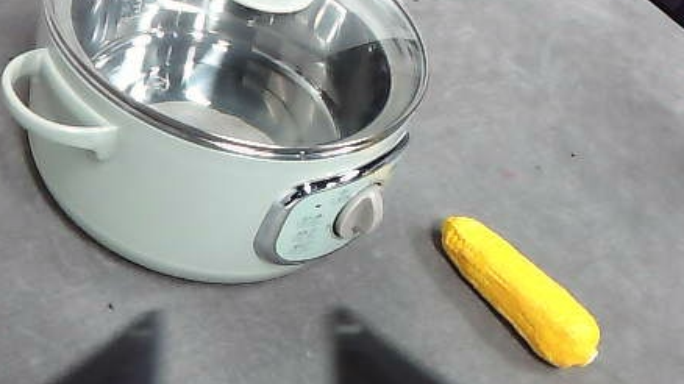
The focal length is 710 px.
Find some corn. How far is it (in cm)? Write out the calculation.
Location: (519, 292)
Edges: (496, 311), (540, 267)
Apparent size = √((540 - 496)² + (311 - 267)²) = 62 px
Actual size ≈ 4.4 cm
Distance = focal length · actual size / apparent size = 710 · 4.4 / 62 = 50.4 cm
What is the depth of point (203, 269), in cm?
43.0
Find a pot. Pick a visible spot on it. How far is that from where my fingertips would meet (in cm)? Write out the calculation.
Where the fingertips would meet: at (245, 333), depth ≈ 13.3 cm
Pot: at (186, 205), depth ≈ 38.8 cm
Ahead = object depth - fingertip depth = 38.8 - 13.3 = 25.5 cm
Right of the fingertips ≈ -3.2 cm
Down from the fingertips ≈ -1.8 cm
Total distance = √(ahead² + right² + down²) = √(25.5² + (-3.2)² + (-1.8)²) = 25.8 cm
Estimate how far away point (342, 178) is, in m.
0.39
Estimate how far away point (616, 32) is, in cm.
84.9
